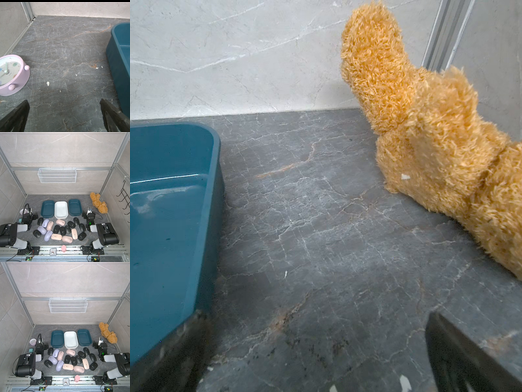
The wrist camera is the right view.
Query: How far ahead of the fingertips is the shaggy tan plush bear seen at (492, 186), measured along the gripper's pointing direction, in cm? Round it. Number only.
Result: 10
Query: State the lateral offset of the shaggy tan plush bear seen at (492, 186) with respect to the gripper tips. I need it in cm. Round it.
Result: right by 14
